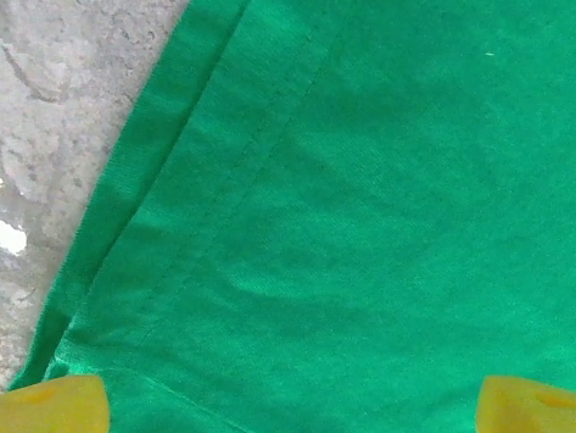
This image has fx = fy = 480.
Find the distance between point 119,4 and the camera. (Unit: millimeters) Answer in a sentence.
From where the picture was taken, point 119,4 is about 96 mm away.

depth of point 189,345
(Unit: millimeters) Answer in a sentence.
The estimated depth of point 189,345 from the camera is 121 mm.

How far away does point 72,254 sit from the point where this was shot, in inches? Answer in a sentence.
Looking through the camera, point 72,254 is about 4.2 in away.

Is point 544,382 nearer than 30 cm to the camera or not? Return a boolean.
True

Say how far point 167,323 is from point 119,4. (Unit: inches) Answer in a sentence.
Point 167,323 and point 119,4 are 2.9 in apart.

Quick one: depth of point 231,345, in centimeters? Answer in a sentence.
Point 231,345 lies at roughly 12.5 cm from the camera.

